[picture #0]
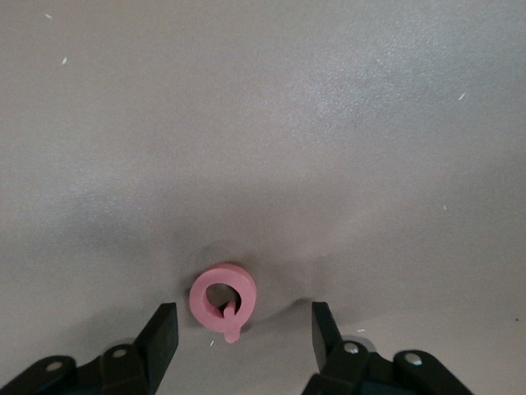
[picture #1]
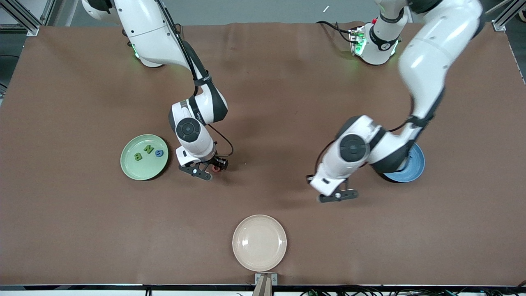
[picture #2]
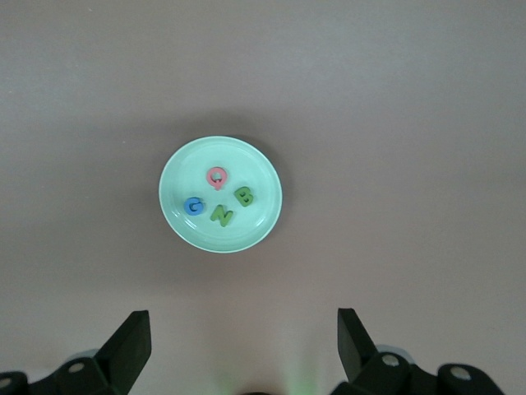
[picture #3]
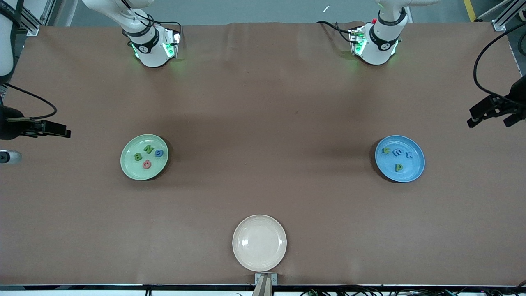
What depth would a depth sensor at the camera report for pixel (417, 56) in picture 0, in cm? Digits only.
14.7
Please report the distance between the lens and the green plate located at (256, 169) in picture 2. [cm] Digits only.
52.0
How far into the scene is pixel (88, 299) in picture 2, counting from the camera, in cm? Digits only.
61.9
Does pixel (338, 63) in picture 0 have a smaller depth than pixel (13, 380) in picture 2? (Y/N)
N.
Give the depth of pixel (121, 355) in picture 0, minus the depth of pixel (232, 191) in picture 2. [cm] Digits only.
-42.5
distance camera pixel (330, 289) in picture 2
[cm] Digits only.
59.4
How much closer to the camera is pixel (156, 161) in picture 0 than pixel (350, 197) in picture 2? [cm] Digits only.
38.0
